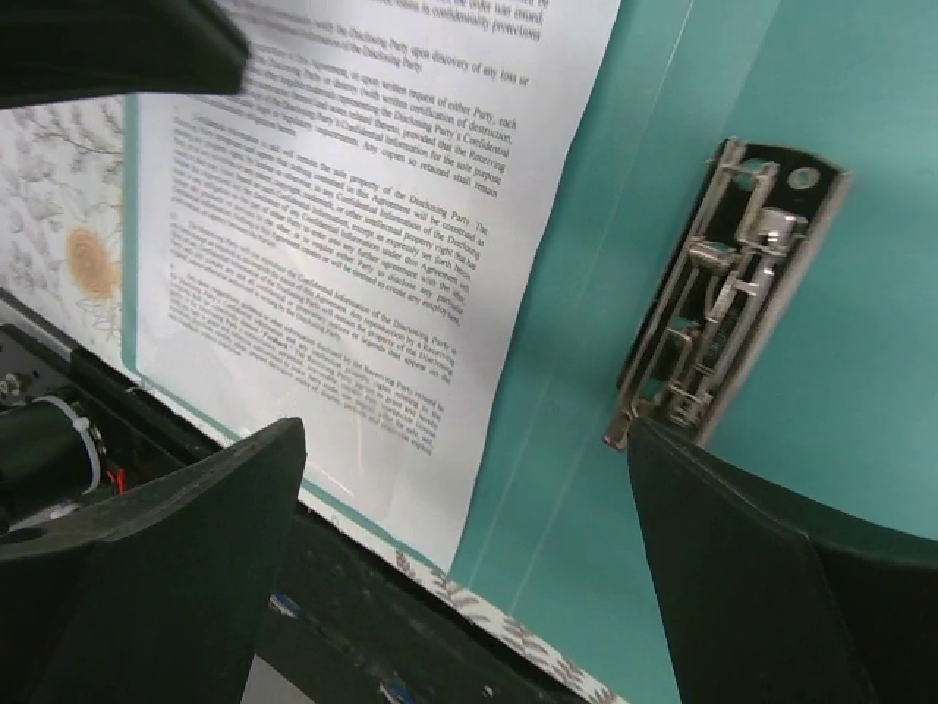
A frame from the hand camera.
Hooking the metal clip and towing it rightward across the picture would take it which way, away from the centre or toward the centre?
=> away from the centre
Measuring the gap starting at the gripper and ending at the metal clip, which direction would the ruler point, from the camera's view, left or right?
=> right
